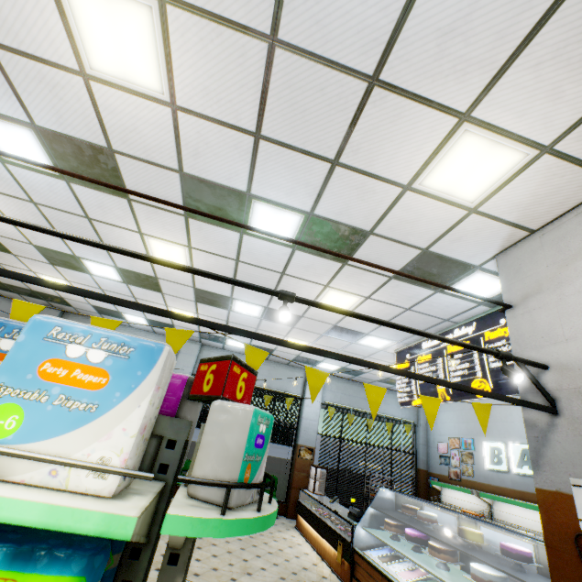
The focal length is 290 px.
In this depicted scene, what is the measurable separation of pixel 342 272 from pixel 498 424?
818 centimetres

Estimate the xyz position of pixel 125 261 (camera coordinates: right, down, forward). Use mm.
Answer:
(-3606, -638, 6370)

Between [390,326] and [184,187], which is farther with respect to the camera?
[184,187]

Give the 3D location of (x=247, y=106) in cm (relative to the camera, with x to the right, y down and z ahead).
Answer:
(-43, -182, 289)

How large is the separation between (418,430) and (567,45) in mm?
13089

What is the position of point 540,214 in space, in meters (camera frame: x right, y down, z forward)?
(2.89, -0.88, 3.41)

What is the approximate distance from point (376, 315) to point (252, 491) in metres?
5.70

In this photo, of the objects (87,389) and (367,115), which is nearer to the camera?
(87,389)

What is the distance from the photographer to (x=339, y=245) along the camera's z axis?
4553 mm

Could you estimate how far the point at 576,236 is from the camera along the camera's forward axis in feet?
10.4

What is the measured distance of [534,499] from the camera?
7.65 meters

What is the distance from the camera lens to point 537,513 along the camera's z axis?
741cm

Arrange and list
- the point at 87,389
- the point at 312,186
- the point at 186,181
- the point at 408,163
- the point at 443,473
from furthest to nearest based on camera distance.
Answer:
the point at 443,473, the point at 186,181, the point at 312,186, the point at 408,163, the point at 87,389

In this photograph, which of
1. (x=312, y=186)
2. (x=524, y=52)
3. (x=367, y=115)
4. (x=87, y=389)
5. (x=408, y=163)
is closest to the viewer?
(x=87, y=389)

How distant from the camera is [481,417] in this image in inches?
106

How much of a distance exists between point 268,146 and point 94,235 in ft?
13.9

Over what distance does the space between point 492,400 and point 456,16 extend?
1078 cm

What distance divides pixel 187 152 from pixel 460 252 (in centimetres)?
390

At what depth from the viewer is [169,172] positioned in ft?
12.6

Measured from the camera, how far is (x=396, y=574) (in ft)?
15.2

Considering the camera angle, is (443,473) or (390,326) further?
(443,473)

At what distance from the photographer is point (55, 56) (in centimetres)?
279

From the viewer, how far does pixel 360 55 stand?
7.75 ft
